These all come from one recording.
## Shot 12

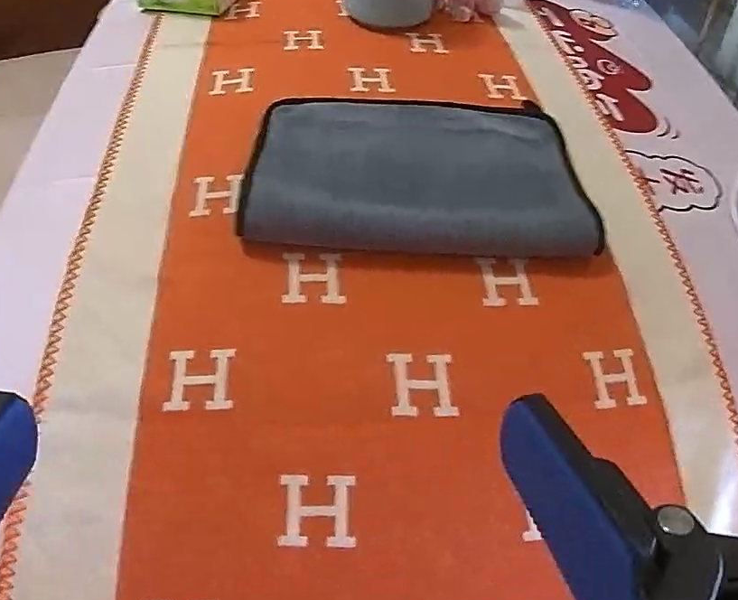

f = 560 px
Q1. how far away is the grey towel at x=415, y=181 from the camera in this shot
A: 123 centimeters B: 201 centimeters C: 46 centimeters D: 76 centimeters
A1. C

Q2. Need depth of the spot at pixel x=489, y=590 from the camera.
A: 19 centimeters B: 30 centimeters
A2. B

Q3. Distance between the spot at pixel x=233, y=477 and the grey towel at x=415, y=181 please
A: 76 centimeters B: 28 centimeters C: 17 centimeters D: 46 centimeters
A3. B

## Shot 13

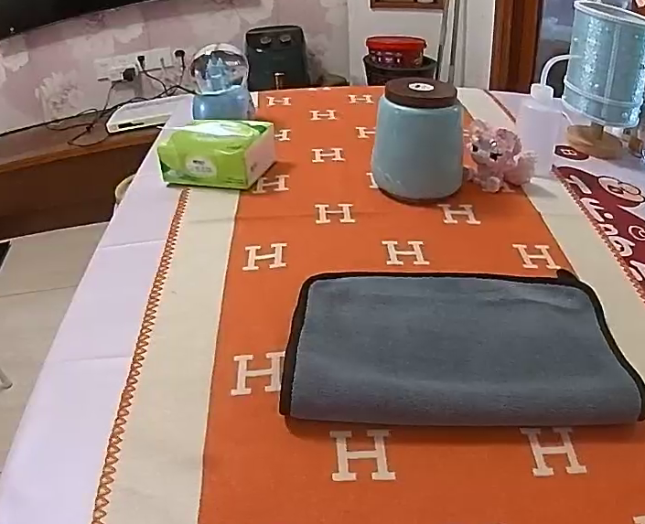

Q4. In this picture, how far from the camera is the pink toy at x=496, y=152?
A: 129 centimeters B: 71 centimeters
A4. B

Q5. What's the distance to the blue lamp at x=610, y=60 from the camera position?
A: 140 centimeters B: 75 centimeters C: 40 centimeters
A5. B

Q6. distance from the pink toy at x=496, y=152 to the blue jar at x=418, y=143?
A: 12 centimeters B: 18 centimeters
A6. A

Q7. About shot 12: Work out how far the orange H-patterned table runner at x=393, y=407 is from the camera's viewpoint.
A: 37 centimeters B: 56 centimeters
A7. A

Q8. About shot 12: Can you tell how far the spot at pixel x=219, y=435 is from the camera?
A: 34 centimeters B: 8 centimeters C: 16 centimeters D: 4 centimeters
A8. A

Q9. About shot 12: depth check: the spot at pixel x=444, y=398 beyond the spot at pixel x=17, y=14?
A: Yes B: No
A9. B

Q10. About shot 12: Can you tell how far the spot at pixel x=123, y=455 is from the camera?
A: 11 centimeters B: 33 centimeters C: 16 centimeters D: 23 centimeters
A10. B

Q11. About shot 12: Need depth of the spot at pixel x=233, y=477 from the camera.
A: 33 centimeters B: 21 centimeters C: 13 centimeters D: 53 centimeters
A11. A

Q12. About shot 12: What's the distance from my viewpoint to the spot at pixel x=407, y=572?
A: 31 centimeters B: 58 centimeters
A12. A

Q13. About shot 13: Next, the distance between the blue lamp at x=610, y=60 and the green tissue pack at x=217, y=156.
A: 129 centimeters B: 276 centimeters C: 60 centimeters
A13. C

